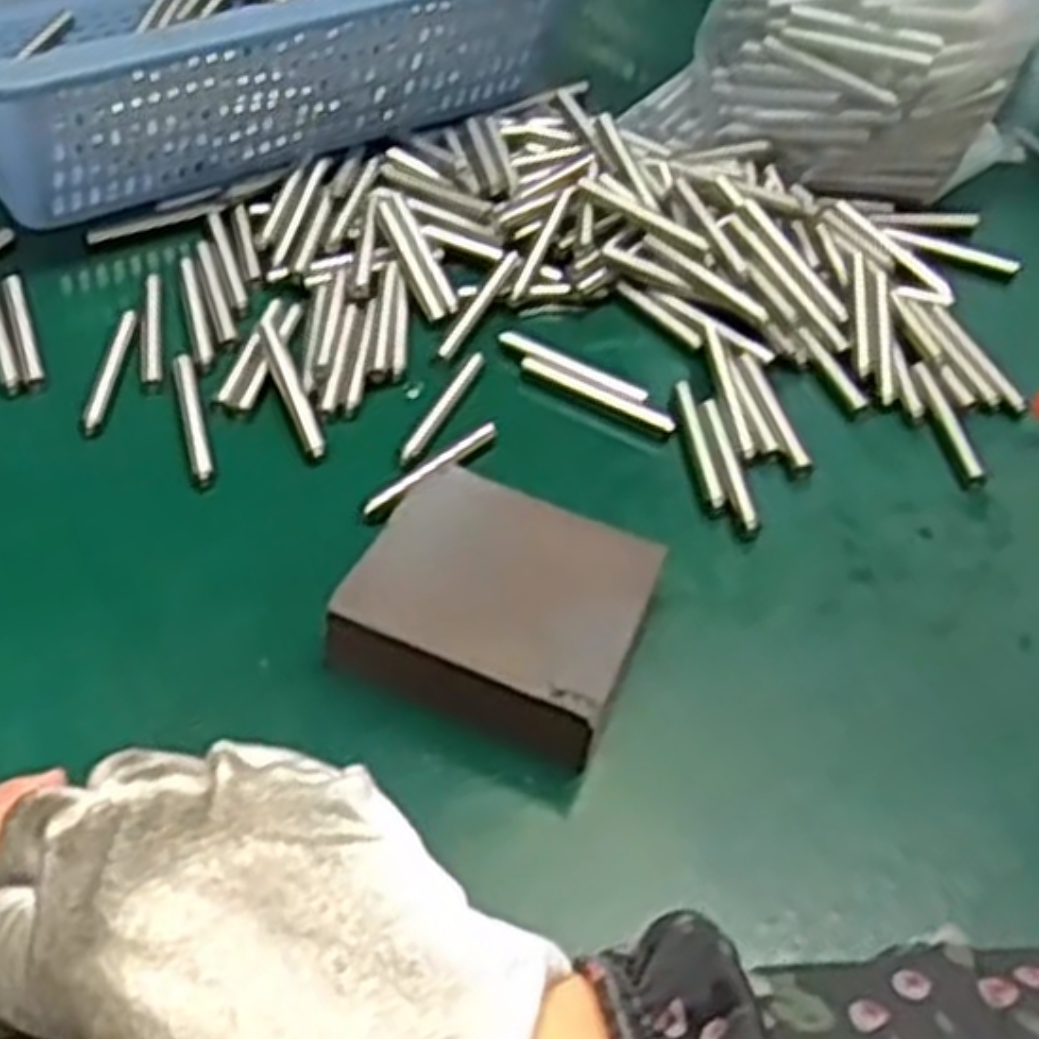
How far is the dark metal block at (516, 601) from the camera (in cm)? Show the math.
Edges: (351, 566), (624, 672)
Real span ≈ 8.6 cm
Span in pixels = √((624 - 351)² + (672 - 566)²) = 293 px
Focal length ≈ 1430 px
Depth = focal length × real span / span in pixels = 1430 × 8.6 / 293 = 42.0 cm
